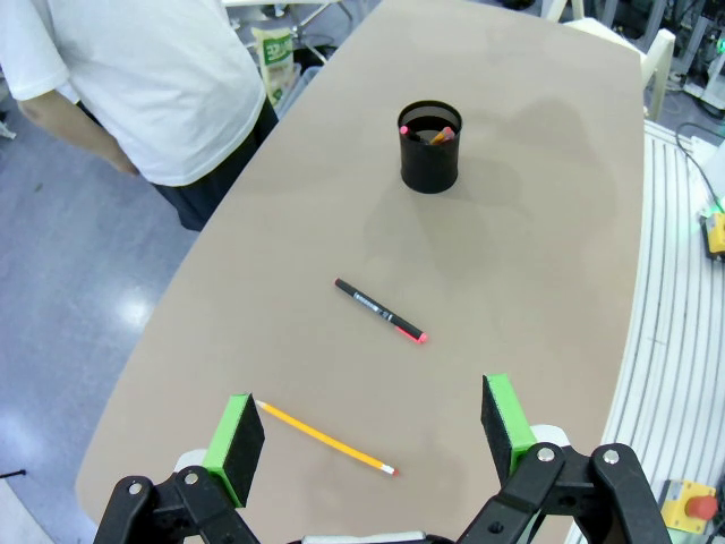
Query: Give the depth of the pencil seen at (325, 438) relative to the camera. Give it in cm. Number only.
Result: 44
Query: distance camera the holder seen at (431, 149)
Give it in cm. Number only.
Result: 48
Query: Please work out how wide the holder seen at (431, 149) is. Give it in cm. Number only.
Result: 7
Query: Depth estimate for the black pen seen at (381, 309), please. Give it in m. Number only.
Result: 0.49
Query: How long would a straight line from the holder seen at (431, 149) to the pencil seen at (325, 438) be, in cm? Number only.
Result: 36
